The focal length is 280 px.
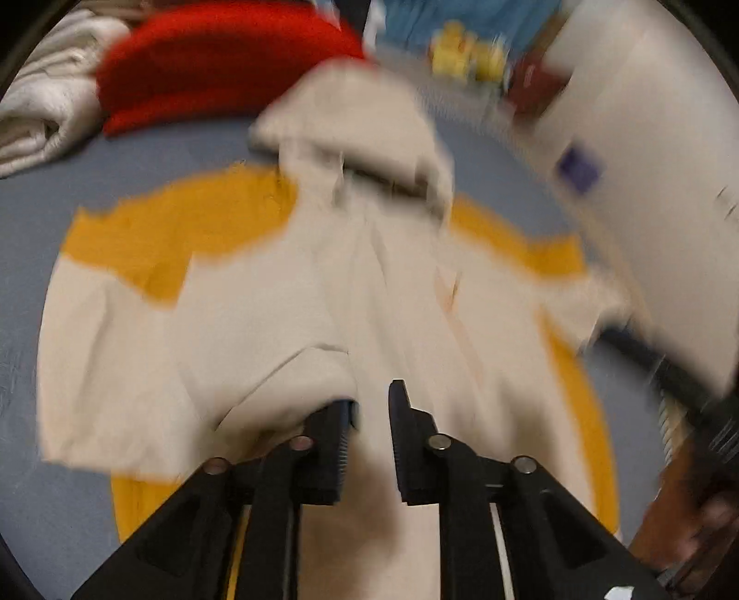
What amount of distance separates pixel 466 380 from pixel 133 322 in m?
0.318

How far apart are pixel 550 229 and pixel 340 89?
588 millimetres

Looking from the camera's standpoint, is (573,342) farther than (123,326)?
Yes

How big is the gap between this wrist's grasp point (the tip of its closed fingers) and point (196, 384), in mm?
142

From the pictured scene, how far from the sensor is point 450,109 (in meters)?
0.864

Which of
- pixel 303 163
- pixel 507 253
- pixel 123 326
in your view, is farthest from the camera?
pixel 507 253

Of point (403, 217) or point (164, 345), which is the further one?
point (403, 217)

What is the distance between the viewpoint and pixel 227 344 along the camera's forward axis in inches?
8.30

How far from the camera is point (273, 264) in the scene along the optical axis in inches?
10.32

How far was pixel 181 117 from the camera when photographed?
14.05 inches

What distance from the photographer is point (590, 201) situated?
3.168 ft

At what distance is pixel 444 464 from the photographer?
0.072 metres

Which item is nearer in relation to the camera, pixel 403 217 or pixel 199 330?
pixel 199 330

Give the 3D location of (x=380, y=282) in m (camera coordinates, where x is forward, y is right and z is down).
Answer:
(0.299, 0.013, -0.031)

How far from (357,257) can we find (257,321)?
0.130m

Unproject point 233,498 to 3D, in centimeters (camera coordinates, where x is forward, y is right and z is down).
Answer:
(6.1, -3.8, 5.3)

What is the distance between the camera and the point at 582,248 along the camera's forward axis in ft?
2.107

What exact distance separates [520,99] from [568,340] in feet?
3.803

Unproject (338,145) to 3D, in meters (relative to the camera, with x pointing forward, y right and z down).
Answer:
(0.324, -0.039, -0.216)

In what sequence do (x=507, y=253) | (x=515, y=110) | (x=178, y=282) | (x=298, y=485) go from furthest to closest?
(x=515, y=110), (x=507, y=253), (x=178, y=282), (x=298, y=485)

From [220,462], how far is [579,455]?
0.421m

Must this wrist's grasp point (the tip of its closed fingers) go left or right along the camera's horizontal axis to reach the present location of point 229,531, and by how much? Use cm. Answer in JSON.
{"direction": "left", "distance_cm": 3.5}

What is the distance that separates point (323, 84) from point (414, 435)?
1.543 feet

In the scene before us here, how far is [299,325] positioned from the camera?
0.808 feet

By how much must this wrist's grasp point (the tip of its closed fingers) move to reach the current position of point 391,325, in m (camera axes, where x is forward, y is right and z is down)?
(0.147, 0.024, -0.022)

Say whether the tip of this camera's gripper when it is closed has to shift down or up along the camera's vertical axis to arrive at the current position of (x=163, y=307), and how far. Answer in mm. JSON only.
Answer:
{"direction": "up", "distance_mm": 39}

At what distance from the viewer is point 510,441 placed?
0.829 feet
